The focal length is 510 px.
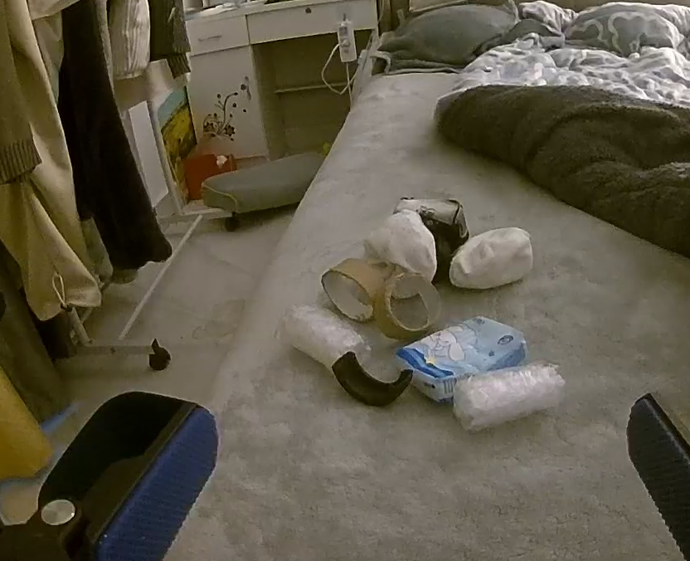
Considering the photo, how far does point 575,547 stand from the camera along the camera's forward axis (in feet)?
0.68

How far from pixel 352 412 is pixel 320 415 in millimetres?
20

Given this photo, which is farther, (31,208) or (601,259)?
(31,208)

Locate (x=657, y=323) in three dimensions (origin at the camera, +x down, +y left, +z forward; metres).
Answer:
(0.035, -0.231, 0.329)

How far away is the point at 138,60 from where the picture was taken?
44.93 inches

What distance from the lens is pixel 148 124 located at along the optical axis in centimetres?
157.4

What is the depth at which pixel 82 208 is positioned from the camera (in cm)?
82.6

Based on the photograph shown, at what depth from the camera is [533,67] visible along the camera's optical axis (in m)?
1.04

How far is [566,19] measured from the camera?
1.43m

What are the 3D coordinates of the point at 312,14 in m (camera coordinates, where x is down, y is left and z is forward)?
(-0.943, 0.144, 1.650)

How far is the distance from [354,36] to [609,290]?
1600 millimetres

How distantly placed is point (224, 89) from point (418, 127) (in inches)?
48.98

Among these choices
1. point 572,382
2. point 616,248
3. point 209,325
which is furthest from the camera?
point 209,325

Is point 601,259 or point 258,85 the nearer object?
point 601,259

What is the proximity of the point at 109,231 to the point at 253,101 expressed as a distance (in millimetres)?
1152

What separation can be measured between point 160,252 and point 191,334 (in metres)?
0.33

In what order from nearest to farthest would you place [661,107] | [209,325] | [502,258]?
[502,258]
[661,107]
[209,325]

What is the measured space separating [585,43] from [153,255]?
1388mm

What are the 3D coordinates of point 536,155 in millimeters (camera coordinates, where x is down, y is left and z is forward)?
(-144, -219, 544)

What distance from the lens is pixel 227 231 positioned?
1.59 meters

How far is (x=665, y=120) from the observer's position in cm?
47.8

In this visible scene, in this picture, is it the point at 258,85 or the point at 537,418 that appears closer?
the point at 537,418

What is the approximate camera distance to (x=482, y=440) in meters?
0.28
